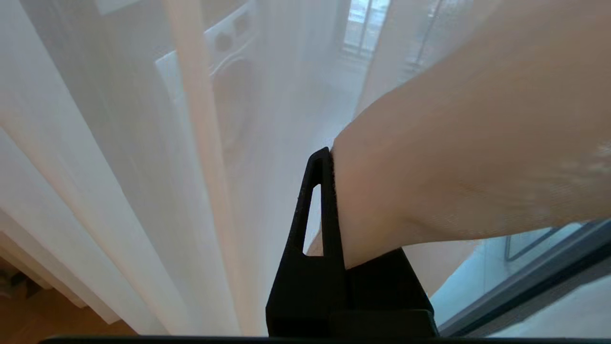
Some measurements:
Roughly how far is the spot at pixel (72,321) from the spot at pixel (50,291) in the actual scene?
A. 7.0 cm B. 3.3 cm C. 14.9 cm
C
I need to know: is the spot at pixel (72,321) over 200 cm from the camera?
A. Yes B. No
B
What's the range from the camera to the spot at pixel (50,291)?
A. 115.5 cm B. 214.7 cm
A
